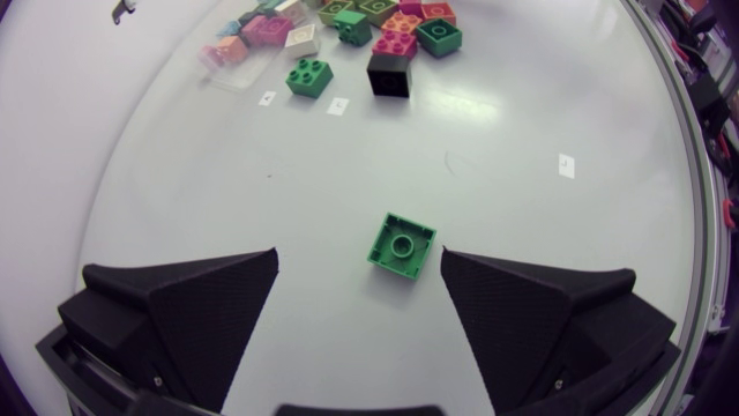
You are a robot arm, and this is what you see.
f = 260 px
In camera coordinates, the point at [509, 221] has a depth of 156 mm.
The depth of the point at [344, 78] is 234 mm.
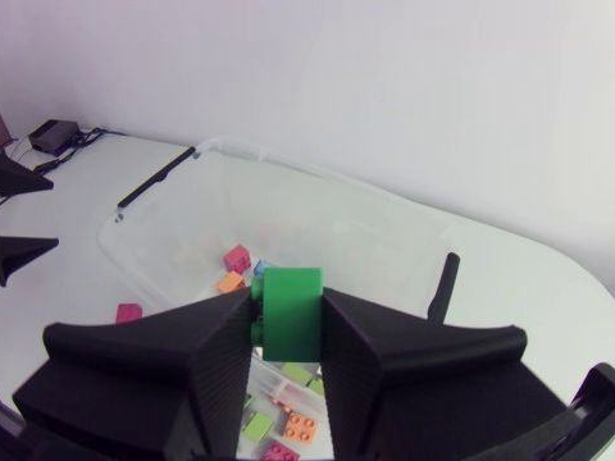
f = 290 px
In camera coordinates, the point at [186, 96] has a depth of 515 mm.
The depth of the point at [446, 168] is 450 mm.
